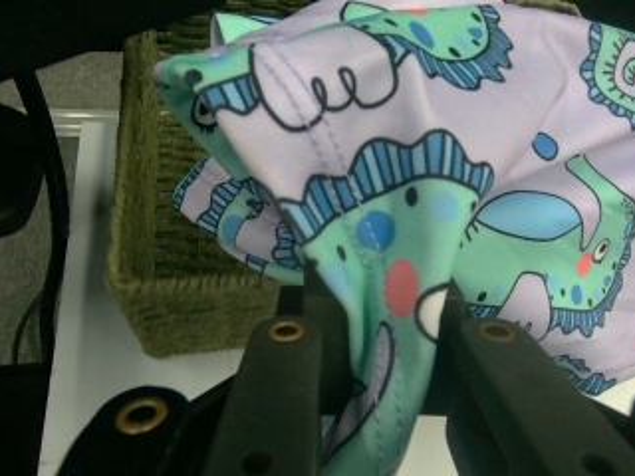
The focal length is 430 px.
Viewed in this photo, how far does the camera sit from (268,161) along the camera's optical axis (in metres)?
0.074

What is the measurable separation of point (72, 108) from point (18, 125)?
3.445 feet

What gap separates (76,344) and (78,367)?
0.050ft

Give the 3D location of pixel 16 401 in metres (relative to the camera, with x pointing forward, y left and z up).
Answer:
(0.350, 0.244, -0.133)

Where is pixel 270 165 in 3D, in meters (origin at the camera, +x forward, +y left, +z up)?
(0.074, 0.008, 0.012)

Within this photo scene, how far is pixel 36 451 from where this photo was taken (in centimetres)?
30.1

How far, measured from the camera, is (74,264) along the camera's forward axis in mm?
295

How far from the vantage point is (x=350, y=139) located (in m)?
0.079

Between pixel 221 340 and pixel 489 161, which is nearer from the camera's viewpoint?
pixel 489 161

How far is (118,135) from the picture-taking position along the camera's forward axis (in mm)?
223

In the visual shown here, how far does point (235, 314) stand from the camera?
0.235 m

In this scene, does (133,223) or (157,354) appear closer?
(133,223)

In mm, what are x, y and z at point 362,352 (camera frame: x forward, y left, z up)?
(80, -8, -21)

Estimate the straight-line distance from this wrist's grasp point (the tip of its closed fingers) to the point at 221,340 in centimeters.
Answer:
18.0

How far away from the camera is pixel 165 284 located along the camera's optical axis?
19.5cm

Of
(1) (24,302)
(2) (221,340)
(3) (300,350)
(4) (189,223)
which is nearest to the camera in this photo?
(3) (300,350)

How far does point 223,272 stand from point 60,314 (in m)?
0.107

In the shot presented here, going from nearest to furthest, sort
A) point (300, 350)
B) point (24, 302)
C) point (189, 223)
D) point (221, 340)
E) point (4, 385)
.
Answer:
point (300, 350) < point (221, 340) < point (189, 223) < point (4, 385) < point (24, 302)

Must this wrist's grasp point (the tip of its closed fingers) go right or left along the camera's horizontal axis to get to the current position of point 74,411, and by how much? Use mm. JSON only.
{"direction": "left", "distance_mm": 154}

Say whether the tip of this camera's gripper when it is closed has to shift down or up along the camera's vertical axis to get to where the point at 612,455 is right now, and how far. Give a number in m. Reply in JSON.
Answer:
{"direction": "down", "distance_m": 0.018}

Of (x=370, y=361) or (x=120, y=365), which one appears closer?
(x=370, y=361)

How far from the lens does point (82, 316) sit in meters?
0.281

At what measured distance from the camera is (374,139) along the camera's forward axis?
0.262ft

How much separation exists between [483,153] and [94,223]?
0.300 metres

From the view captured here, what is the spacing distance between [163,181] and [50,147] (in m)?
0.089

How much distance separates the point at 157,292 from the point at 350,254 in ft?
0.463

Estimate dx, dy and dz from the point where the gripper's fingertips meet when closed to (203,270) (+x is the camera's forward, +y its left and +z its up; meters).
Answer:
(0.199, 0.092, -0.017)
